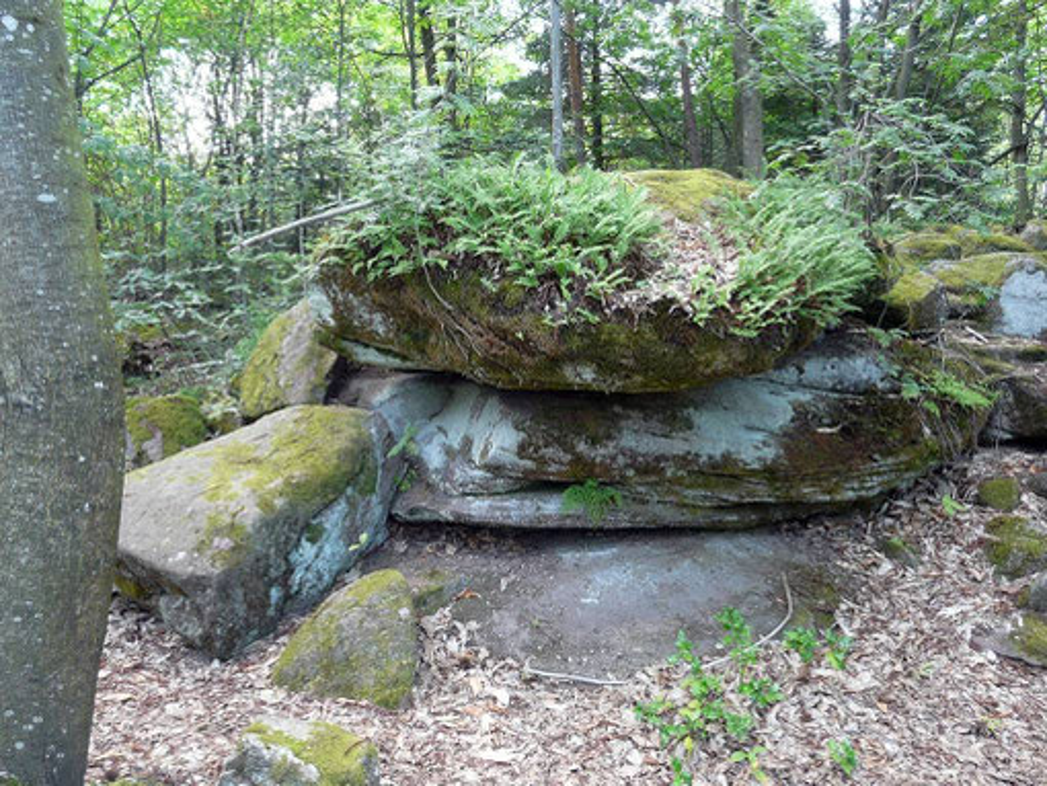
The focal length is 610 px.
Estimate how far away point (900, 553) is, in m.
5.50
